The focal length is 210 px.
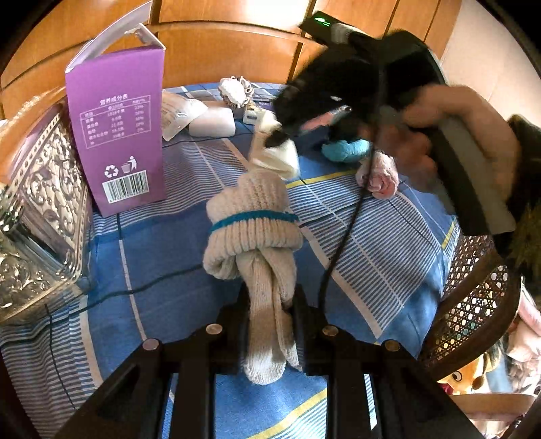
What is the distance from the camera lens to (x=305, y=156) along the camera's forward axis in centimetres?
24.0

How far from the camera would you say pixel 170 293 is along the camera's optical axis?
0.113m

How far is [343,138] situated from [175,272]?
8.13 inches

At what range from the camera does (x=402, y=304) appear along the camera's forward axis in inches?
5.65

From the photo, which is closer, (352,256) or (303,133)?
(352,256)

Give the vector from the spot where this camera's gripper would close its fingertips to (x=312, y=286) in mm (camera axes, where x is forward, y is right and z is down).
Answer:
(8, 30, 0)

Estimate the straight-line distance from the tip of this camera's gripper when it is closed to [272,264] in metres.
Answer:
0.034

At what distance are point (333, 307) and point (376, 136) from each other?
0.122m

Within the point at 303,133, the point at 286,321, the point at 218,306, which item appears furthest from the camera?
the point at 303,133

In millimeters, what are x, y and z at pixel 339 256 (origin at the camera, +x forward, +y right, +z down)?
(158, 56, 16)

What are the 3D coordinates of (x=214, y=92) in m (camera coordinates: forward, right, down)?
(0.322, -0.106, -0.278)

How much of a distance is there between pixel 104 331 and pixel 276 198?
0.432 ft

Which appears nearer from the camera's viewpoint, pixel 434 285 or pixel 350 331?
pixel 350 331

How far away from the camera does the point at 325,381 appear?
0.100 m

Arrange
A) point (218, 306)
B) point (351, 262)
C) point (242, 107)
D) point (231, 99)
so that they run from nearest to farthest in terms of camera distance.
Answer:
point (218, 306) → point (351, 262) → point (231, 99) → point (242, 107)

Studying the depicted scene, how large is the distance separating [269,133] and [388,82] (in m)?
0.129

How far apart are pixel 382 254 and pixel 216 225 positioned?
14.8 centimetres

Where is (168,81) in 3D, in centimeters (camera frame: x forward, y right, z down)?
(33.0, -22.4, -34.6)

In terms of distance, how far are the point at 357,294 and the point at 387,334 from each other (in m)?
0.042

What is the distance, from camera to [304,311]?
9.1 centimetres

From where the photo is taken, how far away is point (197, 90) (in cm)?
32.2

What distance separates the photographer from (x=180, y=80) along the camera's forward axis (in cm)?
34.2

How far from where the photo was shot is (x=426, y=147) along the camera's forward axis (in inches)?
3.48

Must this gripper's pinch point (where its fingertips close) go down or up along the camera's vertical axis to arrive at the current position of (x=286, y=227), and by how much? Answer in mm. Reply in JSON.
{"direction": "up", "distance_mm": 39}

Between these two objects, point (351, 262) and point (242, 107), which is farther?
point (242, 107)

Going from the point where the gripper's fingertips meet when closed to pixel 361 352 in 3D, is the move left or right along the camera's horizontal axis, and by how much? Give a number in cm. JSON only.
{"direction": "right", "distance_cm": 3.8}

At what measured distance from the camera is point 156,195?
148mm
